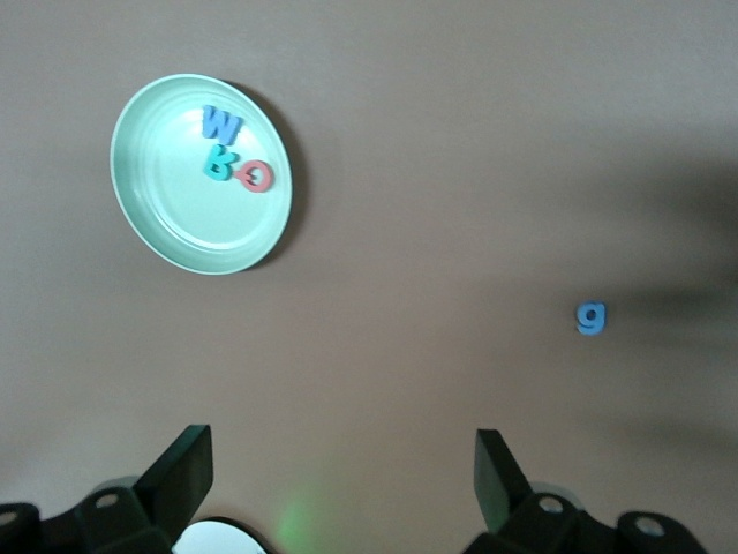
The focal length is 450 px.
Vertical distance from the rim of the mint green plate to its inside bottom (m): 0.022
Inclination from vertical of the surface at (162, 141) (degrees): 85
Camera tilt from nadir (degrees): 22
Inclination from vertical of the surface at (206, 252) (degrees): 61
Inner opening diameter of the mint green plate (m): 0.189
